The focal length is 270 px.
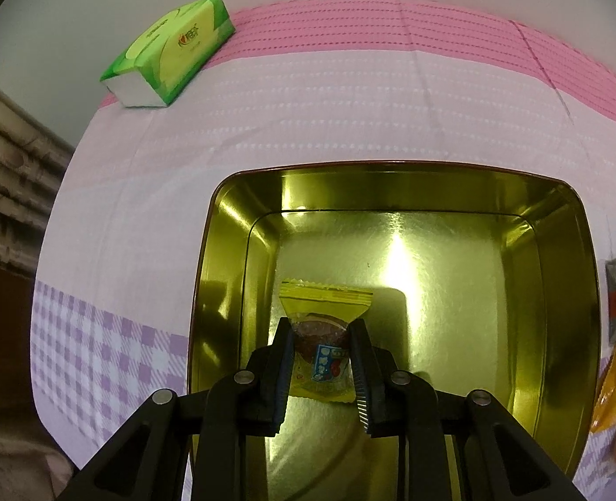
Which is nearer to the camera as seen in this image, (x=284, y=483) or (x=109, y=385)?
(x=284, y=483)

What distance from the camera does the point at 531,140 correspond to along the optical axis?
0.13 metres

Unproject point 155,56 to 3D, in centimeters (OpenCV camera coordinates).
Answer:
(-13.9, -17.4, 16.7)

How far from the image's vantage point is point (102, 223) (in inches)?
7.42

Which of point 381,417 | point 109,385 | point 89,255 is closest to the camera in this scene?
point 381,417

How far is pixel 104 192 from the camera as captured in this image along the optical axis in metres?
0.20

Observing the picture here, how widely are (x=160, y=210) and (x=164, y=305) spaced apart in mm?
68

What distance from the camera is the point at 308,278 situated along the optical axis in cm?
13.8

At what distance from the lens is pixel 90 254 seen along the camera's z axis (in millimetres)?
183

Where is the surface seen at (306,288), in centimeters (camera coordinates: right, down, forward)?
(-0.1, 1.7, 11.9)

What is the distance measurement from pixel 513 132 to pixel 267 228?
0.18 meters

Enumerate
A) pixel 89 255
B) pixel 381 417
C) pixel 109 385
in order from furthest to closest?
pixel 89 255, pixel 109 385, pixel 381 417

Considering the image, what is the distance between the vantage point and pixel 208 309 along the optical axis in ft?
0.35

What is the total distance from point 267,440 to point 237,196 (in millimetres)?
126

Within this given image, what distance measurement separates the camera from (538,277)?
0.367 ft

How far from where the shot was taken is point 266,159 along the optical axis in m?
0.17

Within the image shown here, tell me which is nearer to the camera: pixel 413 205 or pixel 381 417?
pixel 381 417

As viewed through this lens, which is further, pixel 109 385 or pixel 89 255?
pixel 89 255

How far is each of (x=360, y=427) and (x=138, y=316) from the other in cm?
15.3

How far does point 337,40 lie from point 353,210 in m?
0.18

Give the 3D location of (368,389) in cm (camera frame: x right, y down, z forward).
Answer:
(1.8, 4.1, 7.1)

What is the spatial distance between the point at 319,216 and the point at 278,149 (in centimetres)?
5.8

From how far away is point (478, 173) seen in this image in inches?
3.61
